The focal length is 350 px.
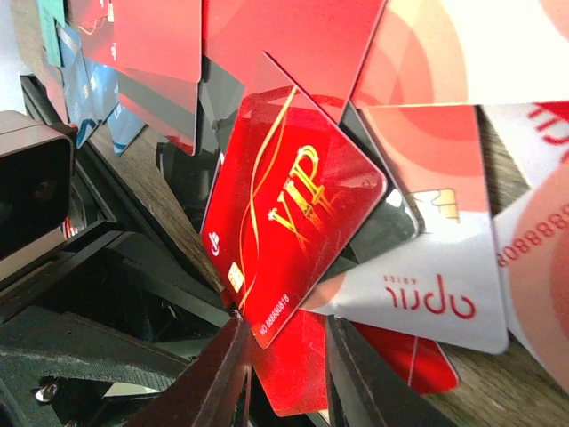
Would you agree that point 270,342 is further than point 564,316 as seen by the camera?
Yes

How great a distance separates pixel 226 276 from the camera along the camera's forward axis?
139mm

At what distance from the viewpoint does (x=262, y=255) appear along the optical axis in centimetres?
11.4

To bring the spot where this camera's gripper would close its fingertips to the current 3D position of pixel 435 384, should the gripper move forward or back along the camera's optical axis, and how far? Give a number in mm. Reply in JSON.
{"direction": "back", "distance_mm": 18}

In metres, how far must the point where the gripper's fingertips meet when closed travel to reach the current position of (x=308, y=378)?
0.026

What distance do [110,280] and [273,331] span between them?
0.090 m

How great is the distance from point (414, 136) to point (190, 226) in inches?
4.61

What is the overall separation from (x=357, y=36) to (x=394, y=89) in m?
0.014

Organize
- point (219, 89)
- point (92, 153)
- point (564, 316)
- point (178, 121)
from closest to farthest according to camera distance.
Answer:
point (564, 316) → point (219, 89) → point (178, 121) → point (92, 153)

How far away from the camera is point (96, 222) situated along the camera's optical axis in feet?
0.600

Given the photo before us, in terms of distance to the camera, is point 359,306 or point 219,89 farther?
point 219,89

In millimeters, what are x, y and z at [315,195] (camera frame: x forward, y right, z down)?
(89, 8, -5)

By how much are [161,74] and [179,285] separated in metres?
0.091

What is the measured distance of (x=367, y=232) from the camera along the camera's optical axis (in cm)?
8.0

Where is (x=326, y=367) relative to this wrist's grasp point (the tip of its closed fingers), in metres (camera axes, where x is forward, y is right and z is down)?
(0.003, 0.011, 0.009)

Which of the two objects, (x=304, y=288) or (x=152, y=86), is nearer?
(x=304, y=288)

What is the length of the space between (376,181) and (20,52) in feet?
1.898

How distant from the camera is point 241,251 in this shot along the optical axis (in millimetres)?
124

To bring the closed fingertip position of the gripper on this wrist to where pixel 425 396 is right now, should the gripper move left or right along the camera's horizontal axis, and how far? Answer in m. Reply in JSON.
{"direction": "right", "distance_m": 0.032}

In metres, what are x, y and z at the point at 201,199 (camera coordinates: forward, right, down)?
(0.145, -0.034, -0.006)

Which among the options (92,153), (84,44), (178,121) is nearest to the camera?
(178,121)

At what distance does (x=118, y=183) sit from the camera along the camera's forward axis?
240mm

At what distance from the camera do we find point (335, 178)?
3.25 inches

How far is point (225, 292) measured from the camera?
14.4cm

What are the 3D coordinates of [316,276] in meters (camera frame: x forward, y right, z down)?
(0.095, 0.009, 0.017)

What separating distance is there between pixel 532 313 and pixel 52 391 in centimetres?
14.9

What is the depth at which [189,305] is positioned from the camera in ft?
0.499
